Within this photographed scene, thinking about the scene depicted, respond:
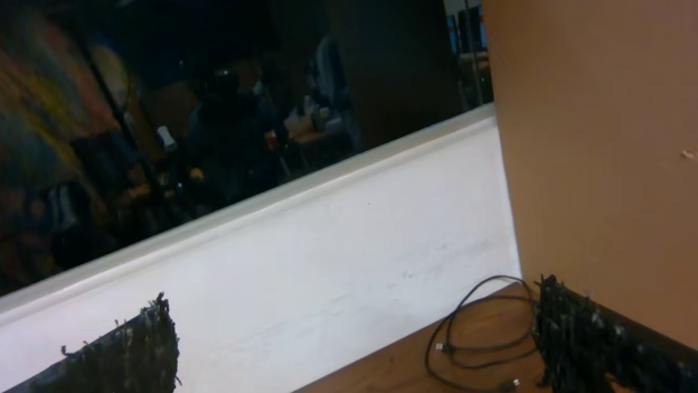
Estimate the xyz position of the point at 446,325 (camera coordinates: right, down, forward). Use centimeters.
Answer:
(20.0, 26.4, 74.5)

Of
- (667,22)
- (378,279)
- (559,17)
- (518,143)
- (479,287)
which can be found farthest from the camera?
(479,287)

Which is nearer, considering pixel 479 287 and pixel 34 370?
pixel 34 370

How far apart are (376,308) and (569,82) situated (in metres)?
0.497

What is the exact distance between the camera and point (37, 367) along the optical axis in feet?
1.790

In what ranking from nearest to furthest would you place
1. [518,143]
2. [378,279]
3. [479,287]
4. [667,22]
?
[667,22], [518,143], [378,279], [479,287]

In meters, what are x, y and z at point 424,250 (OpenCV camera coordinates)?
(0.146, 0.104, 0.706)

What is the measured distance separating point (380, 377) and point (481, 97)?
1.836 ft

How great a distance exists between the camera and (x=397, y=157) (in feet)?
2.065

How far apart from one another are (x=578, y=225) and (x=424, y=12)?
453mm

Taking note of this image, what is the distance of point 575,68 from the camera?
1.538ft

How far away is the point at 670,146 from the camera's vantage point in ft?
1.308

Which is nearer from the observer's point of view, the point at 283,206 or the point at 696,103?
the point at 696,103

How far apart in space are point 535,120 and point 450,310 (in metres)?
0.421

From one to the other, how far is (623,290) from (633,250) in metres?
0.082

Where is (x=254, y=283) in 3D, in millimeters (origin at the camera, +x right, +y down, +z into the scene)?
(-161, 149, 617)

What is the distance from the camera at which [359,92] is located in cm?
77.4

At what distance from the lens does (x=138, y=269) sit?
1.815 feet

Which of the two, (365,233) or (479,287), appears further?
(479,287)

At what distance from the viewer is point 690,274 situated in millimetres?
434

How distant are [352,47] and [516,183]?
41.9 cm

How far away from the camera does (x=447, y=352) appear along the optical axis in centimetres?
68.5

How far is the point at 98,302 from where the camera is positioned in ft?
1.796
